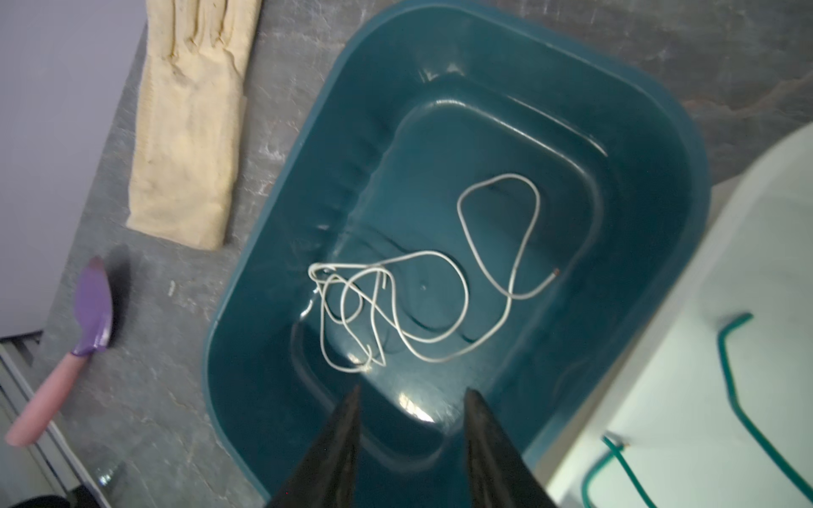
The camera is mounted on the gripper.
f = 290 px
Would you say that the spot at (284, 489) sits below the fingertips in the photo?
Yes.
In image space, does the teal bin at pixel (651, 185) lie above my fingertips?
Yes.
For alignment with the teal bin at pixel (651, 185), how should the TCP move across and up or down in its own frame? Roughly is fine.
10 cm to the right and 6 cm up.
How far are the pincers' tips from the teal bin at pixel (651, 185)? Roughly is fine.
~12 cm.
